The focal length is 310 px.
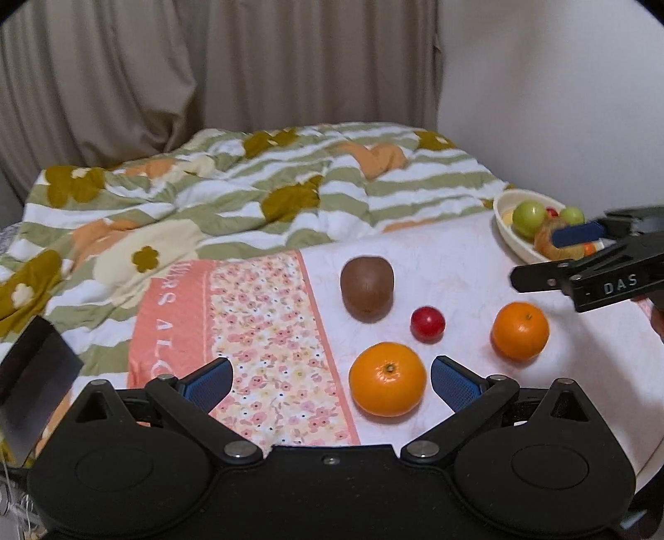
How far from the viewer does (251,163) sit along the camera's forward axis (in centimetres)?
93.9

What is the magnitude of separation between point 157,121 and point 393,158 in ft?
3.108

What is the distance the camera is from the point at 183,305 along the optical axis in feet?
0.996

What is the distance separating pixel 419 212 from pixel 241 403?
0.629 meters

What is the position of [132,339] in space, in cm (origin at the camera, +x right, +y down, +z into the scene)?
(-20.3, 5.0, 26.4)

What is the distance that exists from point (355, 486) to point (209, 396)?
3.35 inches

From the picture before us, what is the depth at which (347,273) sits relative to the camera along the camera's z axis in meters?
0.296

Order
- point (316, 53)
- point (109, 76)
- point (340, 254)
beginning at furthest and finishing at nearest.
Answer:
point (316, 53)
point (109, 76)
point (340, 254)

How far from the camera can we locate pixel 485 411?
0.076m

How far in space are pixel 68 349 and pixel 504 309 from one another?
2.506 feet

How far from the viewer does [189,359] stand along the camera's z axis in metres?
0.263

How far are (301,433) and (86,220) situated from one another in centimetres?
88.1

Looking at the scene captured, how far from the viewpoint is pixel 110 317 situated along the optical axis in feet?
1.755

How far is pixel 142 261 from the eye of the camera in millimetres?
598

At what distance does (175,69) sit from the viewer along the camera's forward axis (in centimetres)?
83.9

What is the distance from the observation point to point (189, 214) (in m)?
0.714

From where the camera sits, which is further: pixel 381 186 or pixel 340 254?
pixel 381 186

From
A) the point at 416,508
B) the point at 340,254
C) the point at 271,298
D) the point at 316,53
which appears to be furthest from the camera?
the point at 316,53

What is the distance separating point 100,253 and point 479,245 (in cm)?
78.6

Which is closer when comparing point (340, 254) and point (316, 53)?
point (340, 254)

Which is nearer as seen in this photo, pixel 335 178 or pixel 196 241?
pixel 196 241

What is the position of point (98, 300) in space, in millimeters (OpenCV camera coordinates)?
(-520, 24, 545)

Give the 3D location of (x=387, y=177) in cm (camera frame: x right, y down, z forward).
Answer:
(16.8, -34.1, 88.6)
